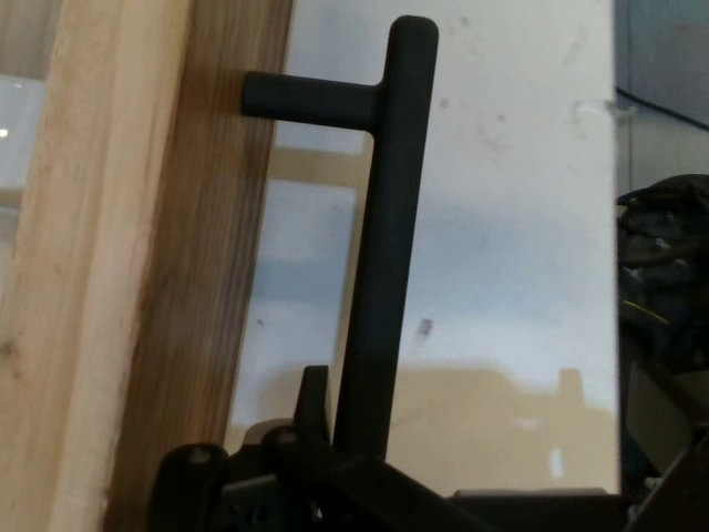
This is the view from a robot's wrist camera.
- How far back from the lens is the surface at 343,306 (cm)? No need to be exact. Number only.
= 26
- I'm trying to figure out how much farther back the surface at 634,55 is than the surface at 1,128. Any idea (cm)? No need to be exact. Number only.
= 59
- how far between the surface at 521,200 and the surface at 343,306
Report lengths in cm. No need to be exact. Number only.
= 8
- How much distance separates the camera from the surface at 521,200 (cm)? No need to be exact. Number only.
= 26
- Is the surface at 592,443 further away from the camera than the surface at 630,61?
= No.
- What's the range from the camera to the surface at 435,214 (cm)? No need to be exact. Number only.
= 26
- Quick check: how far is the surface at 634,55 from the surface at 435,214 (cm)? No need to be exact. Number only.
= 72
